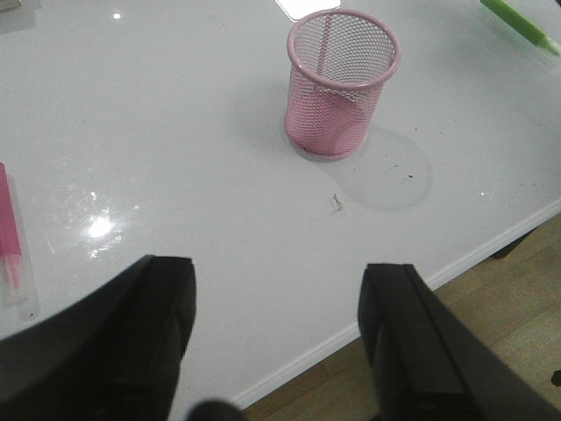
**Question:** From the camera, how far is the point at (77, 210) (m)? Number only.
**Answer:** 0.363

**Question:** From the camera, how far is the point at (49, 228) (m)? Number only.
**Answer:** 0.353

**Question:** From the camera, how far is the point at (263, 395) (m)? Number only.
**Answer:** 0.300

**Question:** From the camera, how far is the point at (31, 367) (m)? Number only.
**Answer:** 0.067

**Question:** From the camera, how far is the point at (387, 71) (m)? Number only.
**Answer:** 0.321

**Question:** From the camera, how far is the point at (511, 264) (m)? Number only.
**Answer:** 1.214

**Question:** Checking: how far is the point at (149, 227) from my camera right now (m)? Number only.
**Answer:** 0.358

